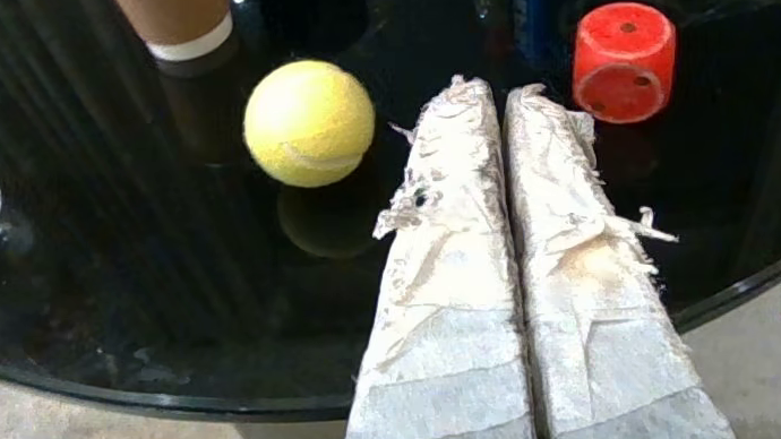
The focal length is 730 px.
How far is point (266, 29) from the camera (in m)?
0.494
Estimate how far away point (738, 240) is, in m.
0.342
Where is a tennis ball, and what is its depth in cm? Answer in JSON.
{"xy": [309, 106], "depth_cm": 35.2}
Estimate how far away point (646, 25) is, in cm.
37.7
